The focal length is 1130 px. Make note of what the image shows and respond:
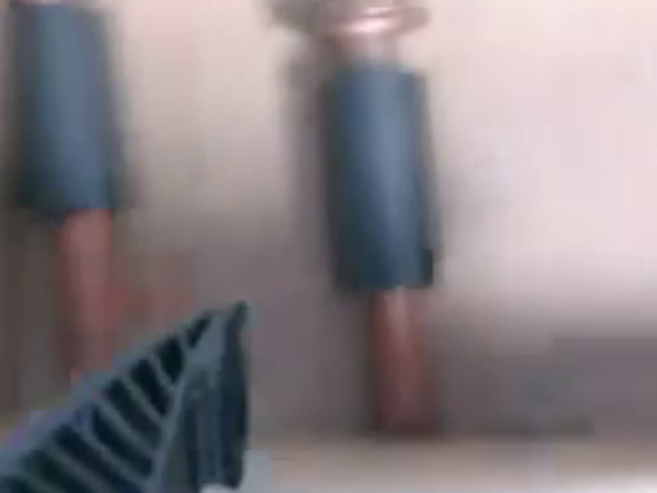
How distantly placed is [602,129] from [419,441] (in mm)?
59

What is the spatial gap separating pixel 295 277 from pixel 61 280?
0.125 feet

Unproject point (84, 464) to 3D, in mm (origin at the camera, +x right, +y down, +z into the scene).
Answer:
(-21, 19, 101)

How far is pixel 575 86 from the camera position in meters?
0.186

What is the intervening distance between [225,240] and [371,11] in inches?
1.79

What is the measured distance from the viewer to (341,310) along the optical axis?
188mm

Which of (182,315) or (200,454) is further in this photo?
(182,315)

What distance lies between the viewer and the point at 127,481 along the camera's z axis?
100 millimetres

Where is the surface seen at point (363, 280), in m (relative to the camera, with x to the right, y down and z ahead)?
(0.005, 0.005, 0.177)

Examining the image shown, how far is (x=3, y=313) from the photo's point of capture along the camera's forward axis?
0.623 feet

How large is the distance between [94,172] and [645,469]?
94 mm

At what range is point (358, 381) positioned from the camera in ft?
0.612

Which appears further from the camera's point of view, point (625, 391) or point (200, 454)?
point (625, 391)

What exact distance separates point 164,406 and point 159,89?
0.097m

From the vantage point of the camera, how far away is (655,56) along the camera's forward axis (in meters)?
0.185

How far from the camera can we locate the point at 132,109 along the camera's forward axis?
196 millimetres

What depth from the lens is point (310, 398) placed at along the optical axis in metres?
0.187

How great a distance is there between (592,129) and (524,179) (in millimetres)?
14

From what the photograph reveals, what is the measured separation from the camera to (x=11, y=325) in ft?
0.630

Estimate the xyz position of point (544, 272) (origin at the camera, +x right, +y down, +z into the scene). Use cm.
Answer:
(3.5, 0.4, 18.4)
